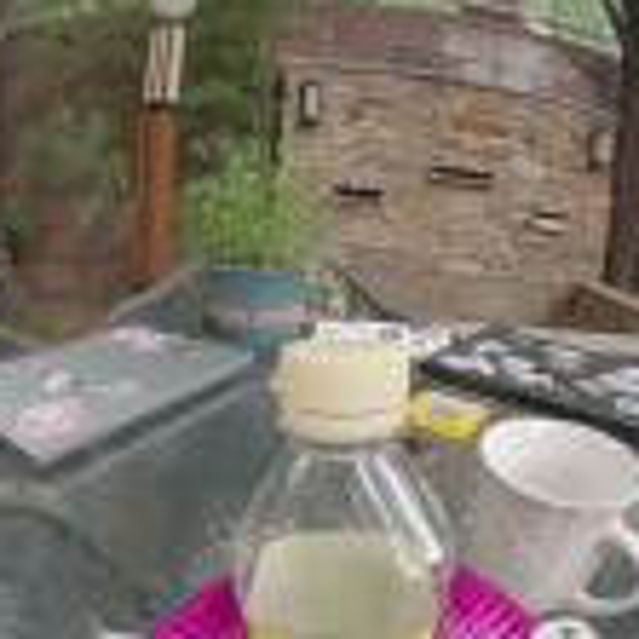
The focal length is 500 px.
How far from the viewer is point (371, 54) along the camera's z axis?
3.053 metres

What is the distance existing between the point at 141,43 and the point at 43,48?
70.5cm

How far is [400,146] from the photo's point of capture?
323.1 cm

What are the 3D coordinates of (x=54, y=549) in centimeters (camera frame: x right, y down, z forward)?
(-17.7, 14.6, 27.1)

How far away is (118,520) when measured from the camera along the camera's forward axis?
1.025 feet

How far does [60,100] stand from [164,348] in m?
2.899

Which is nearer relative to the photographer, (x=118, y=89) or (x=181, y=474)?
(x=181, y=474)

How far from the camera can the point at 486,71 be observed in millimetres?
3097

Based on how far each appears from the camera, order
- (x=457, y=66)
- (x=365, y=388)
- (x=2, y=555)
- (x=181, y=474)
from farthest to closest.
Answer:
(x=457, y=66) > (x=181, y=474) > (x=2, y=555) > (x=365, y=388)

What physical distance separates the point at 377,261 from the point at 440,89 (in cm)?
130.0

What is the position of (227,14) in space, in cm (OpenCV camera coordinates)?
(-55.8, -181.1, 253.5)

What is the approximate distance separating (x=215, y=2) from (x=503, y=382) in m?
2.885

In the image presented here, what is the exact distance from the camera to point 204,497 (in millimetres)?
354

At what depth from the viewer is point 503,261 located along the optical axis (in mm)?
3443

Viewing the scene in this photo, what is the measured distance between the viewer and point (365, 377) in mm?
99

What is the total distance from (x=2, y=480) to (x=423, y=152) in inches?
130.53

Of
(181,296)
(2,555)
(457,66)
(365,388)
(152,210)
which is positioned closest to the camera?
(365,388)

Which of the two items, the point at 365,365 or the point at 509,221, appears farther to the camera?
the point at 509,221

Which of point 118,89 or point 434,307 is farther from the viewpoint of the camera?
point 434,307

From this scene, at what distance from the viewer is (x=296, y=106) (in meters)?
3.135

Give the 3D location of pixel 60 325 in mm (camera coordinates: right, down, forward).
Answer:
(-1725, 10, 3037)

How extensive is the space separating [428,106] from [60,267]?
2789mm

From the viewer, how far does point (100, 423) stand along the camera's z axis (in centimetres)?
41.7
